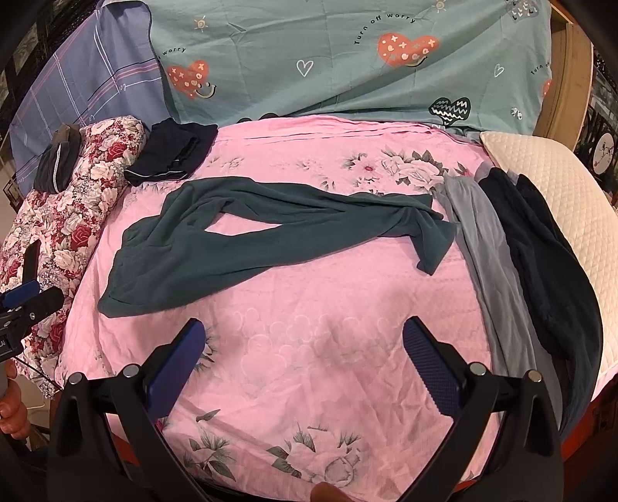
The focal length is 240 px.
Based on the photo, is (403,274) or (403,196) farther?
(403,196)

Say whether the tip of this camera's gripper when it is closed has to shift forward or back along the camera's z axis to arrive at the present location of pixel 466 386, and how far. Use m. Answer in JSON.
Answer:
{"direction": "back", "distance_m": 0.073}

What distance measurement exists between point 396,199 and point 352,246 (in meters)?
0.11

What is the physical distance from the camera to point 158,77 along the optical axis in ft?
1.51

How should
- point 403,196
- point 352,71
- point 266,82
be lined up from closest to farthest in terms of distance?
point 403,196 < point 352,71 < point 266,82

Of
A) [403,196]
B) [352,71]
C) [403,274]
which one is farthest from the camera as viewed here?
[352,71]

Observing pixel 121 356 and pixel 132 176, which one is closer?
pixel 121 356

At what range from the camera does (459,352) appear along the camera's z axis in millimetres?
246

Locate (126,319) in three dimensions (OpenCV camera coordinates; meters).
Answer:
(-0.318, 0.118, 0.321)

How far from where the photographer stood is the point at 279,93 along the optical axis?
1.771 feet

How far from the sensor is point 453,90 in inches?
17.76

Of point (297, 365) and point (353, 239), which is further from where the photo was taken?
point (353, 239)

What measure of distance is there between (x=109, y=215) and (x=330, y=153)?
0.64 metres

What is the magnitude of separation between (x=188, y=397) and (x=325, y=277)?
260 mm

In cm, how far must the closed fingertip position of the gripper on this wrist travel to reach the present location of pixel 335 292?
20.1

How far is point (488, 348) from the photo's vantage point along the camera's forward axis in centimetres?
23.9

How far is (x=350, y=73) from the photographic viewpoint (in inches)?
18.16

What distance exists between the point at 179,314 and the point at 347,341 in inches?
9.95

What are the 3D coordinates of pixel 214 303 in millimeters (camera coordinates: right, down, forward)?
(-137, 76, 333)

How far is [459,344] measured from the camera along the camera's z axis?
0.25 metres

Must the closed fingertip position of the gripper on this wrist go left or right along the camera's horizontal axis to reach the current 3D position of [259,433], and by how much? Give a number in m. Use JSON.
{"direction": "left", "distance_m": 0.054}

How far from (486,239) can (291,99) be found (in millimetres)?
567

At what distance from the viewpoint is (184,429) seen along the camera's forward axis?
211 millimetres

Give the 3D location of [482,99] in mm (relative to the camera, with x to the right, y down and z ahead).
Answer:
(530, -461, 448)

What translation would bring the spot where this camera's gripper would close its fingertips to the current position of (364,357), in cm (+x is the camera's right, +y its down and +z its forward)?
(7.0, 9.2, 13.6)

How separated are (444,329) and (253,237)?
32.2 cm

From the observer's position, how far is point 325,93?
514mm
